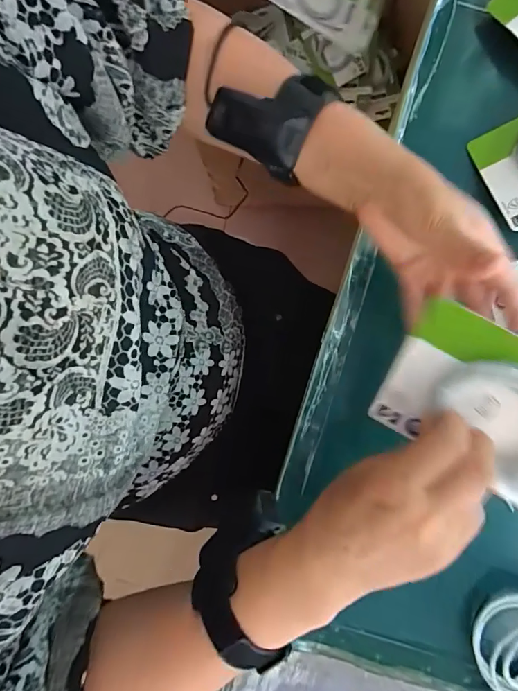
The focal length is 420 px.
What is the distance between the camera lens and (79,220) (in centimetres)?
21.8

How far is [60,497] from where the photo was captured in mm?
235

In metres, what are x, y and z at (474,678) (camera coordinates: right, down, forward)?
(0.180, 0.269, 0.344)

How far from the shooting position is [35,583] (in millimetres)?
233

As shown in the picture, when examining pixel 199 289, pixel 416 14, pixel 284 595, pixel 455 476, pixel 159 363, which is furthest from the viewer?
pixel 416 14

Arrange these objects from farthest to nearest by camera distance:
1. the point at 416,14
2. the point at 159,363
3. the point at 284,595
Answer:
1. the point at 416,14
2. the point at 159,363
3. the point at 284,595

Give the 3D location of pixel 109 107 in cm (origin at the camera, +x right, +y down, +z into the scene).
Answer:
(-9.0, -15.1, 26.9)

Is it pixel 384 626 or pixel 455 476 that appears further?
pixel 384 626

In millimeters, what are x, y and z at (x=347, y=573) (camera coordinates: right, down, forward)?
(56, 131, 252)

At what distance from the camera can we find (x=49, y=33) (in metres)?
0.22

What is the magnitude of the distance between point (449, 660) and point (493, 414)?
0.23 metres

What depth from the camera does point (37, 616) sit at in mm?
305

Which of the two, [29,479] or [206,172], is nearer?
[29,479]

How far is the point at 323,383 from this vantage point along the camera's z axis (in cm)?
36.6

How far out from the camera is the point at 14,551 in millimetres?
212

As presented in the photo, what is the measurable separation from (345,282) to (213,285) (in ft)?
0.47

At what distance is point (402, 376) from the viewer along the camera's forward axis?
0.28 m

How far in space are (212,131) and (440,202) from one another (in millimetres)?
158

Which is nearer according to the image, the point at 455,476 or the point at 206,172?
the point at 455,476

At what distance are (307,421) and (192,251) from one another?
0.22 m

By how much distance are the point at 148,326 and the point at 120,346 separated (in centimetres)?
6.0

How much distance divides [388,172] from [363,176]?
0.059 ft

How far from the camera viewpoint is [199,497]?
0.53m
